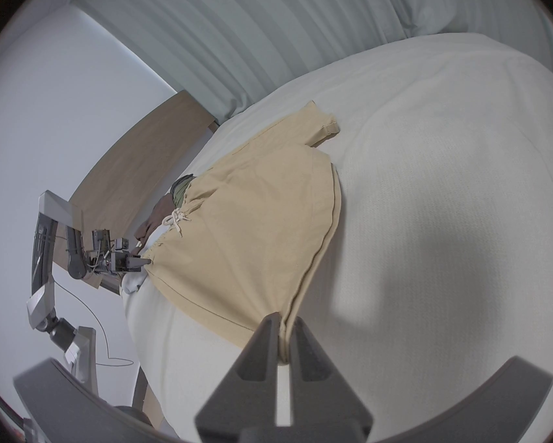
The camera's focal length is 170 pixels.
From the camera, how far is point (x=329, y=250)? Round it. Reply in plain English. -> 6 in, roughly.
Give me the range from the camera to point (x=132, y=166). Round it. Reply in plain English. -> It's 33 in away.
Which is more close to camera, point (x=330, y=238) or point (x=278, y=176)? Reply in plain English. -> point (x=330, y=238)
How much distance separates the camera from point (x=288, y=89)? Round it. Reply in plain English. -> 30 in, roughly.
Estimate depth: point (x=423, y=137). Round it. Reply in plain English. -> It's 5 in away.
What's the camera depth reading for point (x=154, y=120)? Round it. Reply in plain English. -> Close to 37 in.
